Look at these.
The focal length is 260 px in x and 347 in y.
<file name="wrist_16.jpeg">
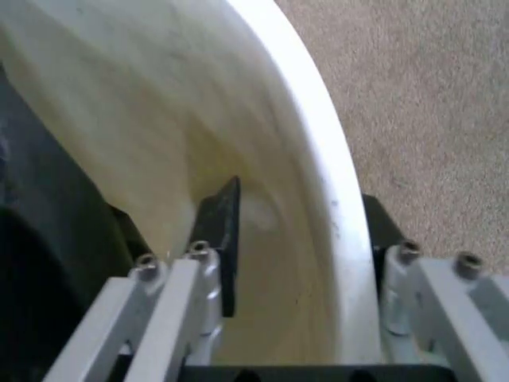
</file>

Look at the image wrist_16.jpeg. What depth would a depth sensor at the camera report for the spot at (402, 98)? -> 329 mm
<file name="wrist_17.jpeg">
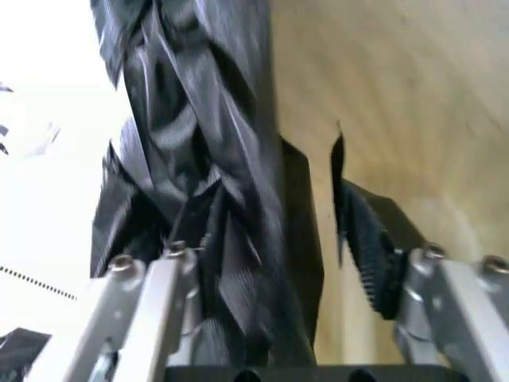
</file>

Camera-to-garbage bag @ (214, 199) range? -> 113 mm
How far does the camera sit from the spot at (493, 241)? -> 406 mm
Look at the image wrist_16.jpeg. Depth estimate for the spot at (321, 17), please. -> 371 mm
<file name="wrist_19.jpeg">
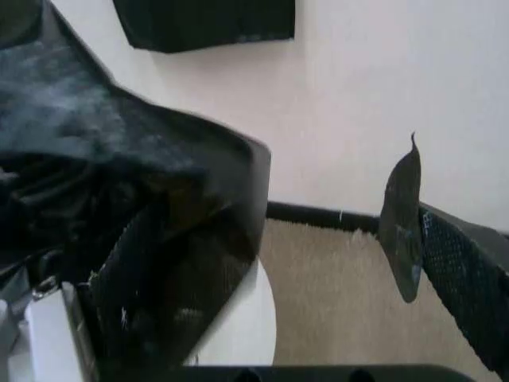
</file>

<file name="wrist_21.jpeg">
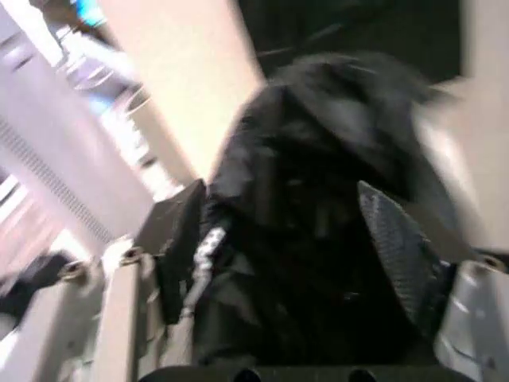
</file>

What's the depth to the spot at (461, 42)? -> 339 mm
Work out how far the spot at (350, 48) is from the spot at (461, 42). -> 140 mm
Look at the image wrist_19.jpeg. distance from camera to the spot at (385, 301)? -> 567 mm
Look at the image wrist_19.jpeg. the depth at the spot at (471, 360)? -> 487 mm
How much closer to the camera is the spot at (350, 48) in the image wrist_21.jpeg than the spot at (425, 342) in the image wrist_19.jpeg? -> 127 mm
